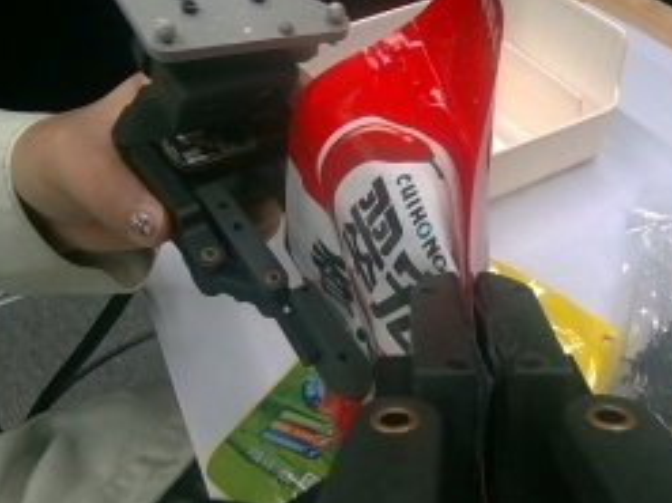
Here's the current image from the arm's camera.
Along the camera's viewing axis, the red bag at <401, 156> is 0.131 m out.
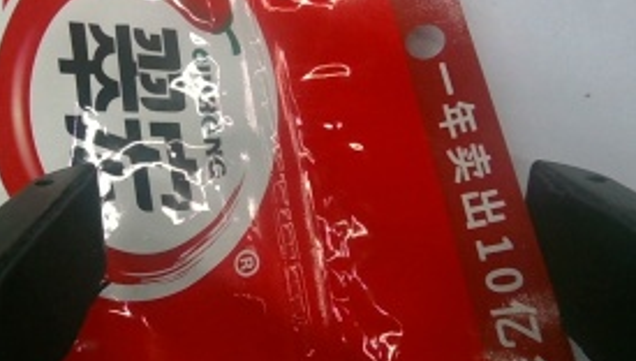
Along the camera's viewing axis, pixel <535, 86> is 0.124 m out.
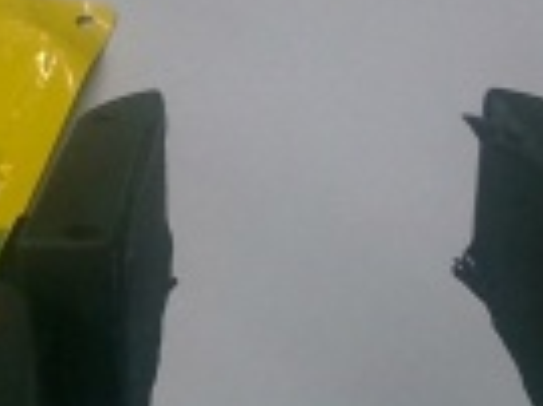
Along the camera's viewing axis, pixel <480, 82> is 0.285 m out.
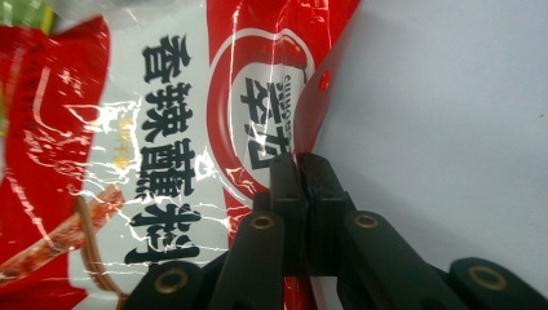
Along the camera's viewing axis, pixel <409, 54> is 0.134 m out.
